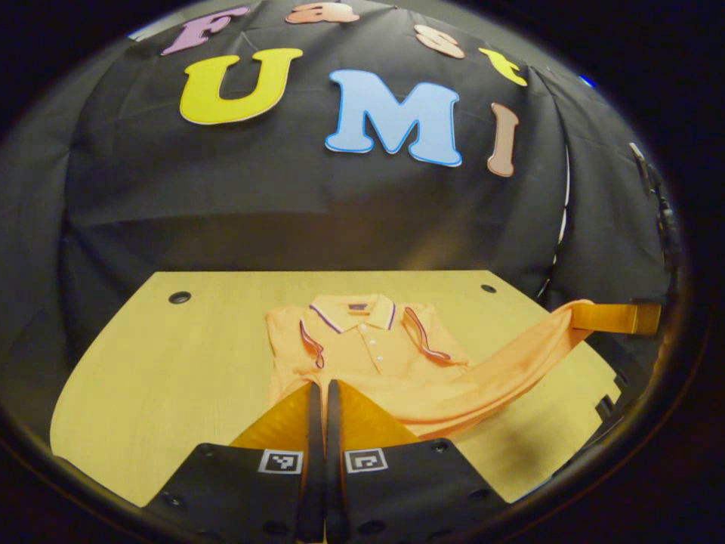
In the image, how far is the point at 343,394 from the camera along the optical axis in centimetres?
12.3

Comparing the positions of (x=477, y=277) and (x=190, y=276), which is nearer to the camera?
(x=190, y=276)

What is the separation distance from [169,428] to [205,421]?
5.7cm

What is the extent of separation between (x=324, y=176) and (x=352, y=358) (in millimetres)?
502

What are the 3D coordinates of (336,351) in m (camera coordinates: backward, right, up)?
(-0.393, -0.041, -0.155)

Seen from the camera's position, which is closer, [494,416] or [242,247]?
[494,416]

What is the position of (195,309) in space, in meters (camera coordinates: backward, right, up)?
(-0.431, -0.362, -0.093)

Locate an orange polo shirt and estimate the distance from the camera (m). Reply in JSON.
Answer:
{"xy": [367, 344], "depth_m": 0.419}

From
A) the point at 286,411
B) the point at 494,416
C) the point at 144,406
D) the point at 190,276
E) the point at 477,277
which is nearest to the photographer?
the point at 286,411

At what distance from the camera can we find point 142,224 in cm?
47.4

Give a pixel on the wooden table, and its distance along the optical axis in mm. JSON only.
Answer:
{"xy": [171, 363], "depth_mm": 280}

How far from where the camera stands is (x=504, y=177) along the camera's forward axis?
0.728m

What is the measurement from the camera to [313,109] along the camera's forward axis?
1.641 feet

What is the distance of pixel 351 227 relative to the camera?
66.8 centimetres

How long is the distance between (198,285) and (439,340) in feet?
1.949

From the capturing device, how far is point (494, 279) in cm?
82.6

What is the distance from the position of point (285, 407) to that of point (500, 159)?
0.936 m

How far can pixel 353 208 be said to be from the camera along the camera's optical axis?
0.646 meters

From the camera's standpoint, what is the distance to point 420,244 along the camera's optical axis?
759 mm
